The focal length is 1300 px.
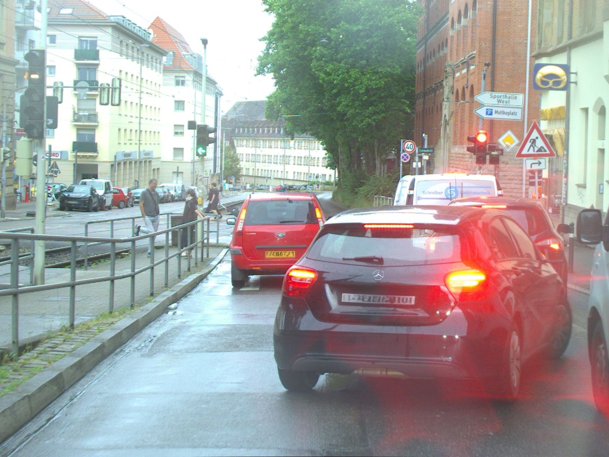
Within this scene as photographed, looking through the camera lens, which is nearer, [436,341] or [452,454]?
[452,454]

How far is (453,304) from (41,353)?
3.63 meters

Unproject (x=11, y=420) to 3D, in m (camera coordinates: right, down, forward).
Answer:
(-1.77, 1.15, 7.88)

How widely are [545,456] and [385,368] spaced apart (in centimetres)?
164

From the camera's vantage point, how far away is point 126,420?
28.8ft

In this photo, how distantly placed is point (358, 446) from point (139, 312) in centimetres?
761

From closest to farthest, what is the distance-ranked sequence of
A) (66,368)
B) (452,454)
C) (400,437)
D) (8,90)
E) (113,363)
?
(452,454) → (400,437) → (66,368) → (113,363) → (8,90)

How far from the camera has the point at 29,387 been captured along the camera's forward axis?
29.6 feet

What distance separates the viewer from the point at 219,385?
10139 mm

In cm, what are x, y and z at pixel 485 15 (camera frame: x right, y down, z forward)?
(867, -1012, 6255)

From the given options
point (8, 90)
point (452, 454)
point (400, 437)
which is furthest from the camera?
point (8, 90)

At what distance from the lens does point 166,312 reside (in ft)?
51.4

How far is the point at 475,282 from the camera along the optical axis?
29.5 ft

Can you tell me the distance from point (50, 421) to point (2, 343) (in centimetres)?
245

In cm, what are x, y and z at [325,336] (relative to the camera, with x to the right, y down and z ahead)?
(14, 76, 918)

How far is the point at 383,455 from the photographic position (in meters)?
8.89

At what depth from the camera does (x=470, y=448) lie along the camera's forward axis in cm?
817

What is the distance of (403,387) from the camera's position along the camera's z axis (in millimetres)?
9033

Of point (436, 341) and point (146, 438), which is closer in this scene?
point (146, 438)

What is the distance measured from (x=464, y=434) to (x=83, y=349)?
12.7 ft

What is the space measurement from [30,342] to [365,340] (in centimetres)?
335

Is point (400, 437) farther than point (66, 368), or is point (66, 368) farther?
point (66, 368)

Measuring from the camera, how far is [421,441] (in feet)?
26.8
